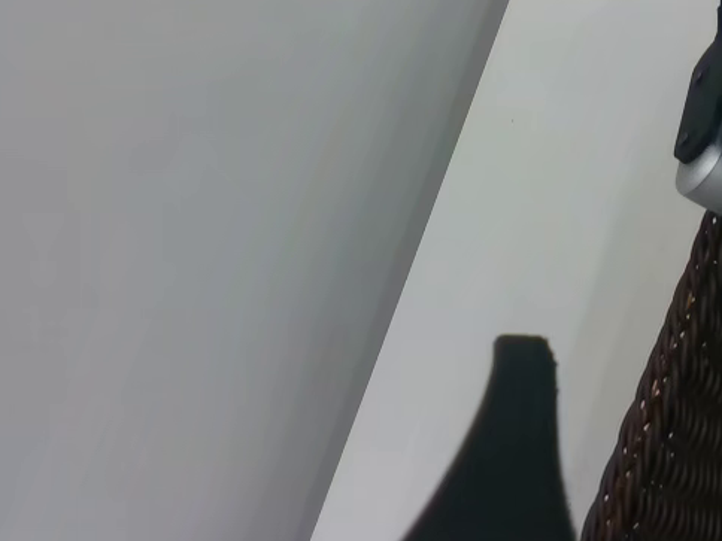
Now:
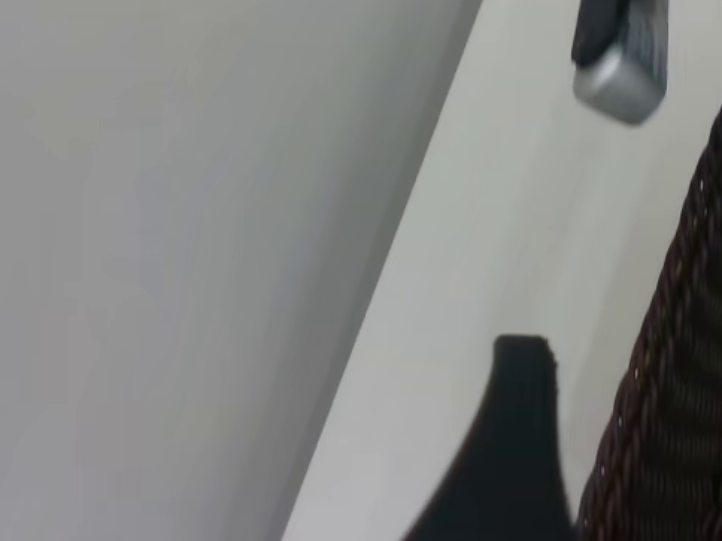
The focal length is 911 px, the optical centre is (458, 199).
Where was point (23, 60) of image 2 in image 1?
[41, 118]
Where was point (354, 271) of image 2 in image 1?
[363, 323]
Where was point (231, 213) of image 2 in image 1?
[242, 266]
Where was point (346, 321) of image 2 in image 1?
[355, 373]
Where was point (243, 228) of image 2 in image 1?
[254, 281]
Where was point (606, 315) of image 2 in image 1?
[615, 369]
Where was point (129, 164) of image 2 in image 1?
[142, 219]
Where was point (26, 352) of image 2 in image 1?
[37, 406]
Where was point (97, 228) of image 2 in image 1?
[110, 282]
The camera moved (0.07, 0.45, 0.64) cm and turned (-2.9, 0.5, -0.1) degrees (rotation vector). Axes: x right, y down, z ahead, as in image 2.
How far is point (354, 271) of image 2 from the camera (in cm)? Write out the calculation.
In image 1: (363, 323)
Lens distortion: small
Without the rotation = (363, 323) rotated by (2.9, -0.5, 0.1) degrees = (355, 276)
Shift in y = 276 − 271 = 5 px, too small to triangulate
Estimated depth ≈ 74.5 cm
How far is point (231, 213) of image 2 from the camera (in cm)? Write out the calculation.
In image 1: (242, 266)
Lens distortion: small
Without the rotation = (242, 266) rotated by (2.9, -0.5, 0.1) degrees = (234, 219)
Shift in y = 219 − 213 = 6 px, too small to triangulate
Estimated depth ≈ 65.3 cm
